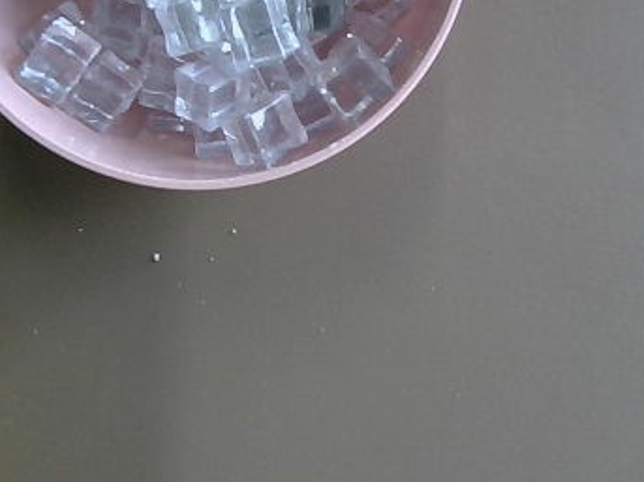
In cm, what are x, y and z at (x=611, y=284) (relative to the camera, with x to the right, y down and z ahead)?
(13.7, 2.0, 40.7)

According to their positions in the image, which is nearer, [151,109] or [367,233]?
[151,109]

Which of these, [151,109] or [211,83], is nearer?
[211,83]

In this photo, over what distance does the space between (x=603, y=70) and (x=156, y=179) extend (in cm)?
22.1

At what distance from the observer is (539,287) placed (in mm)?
407

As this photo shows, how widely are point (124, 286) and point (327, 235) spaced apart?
0.10 m

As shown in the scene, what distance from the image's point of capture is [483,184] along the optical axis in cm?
40.5

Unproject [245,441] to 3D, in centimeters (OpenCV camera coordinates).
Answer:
(-3.5, 9.2, 41.1)

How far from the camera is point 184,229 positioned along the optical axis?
0.41 metres

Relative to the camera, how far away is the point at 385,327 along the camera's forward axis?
1.338 feet

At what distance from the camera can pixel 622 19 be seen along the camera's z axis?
1.313 feet

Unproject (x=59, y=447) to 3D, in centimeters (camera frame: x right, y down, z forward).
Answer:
(-12.0, 9.4, 41.0)

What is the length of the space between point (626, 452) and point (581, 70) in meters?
0.18

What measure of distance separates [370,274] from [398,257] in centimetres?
1.5

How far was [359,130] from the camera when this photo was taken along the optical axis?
0.31 meters

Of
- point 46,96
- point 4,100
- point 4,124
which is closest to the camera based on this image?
point 4,100

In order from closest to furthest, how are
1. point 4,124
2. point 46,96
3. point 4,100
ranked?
point 4,100 < point 46,96 < point 4,124

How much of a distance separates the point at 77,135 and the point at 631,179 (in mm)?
251

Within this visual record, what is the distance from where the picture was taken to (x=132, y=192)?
40.3cm

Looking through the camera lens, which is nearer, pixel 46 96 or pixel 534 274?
pixel 46 96

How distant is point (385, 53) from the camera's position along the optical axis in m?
0.34

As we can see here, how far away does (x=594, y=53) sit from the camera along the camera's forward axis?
0.40m

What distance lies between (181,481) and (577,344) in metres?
0.20
